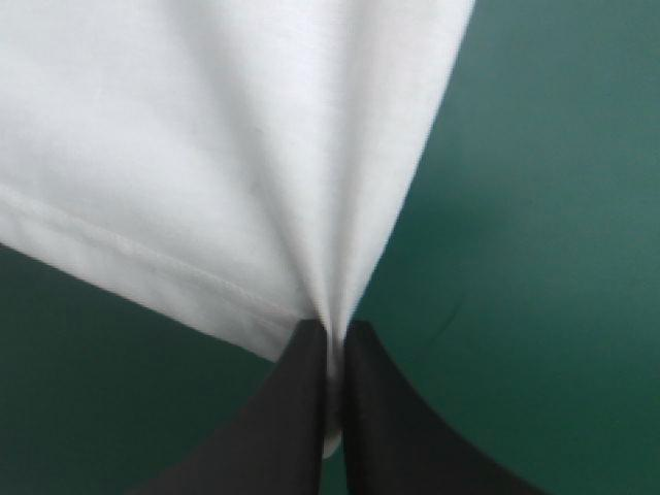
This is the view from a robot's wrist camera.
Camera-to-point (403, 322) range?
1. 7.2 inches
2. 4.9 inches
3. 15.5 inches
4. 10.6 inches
1
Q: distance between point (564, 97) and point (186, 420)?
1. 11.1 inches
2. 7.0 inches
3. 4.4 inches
2
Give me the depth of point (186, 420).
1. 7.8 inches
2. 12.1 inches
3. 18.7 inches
1
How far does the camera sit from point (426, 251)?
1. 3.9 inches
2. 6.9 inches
2
